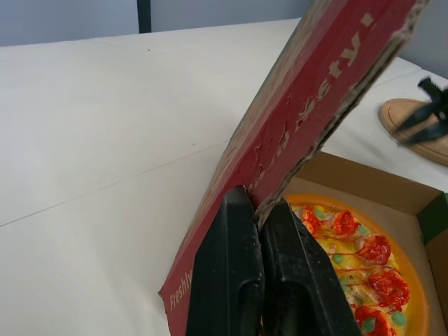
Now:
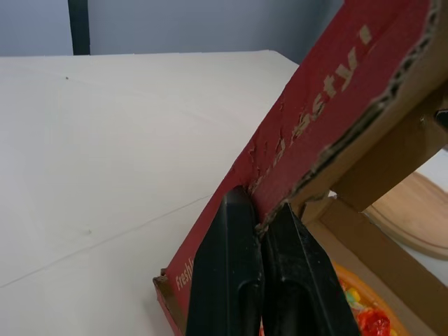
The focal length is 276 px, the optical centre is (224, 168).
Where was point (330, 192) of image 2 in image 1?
hidden
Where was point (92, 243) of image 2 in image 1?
[198, 151]
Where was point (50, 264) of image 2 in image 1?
[176, 162]
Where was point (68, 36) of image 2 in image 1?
[132, 19]
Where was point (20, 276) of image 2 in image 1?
[160, 166]
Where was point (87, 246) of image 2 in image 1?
[196, 153]
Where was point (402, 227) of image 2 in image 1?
[432, 148]
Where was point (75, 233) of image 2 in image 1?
[186, 146]
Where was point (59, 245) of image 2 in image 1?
[177, 152]
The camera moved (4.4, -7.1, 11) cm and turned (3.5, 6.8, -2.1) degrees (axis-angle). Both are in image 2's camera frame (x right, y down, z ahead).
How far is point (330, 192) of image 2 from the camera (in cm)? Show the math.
Same point in image 1: hidden, so can't triangulate
Depth ≈ 31.6 cm
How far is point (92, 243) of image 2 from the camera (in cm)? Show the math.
Same point in image 1: (198, 151)
Lens distortion: small
Without the rotation = (198, 151) rotated by (-3.5, -6.8, 2.1) degrees = (165, 166)
Shift in y = 166 - 243 = -77 px
Pixels from centre = 166 - 168 = -2 px
Depth = (focal length × move down - pixels from centre × move ahead) / shift = (276 × (-7.1) - (-2) × 11) / (-77) = (-1959.6 - (-22)) / (-77) = -1937.6 / (-77) = 25.2 cm
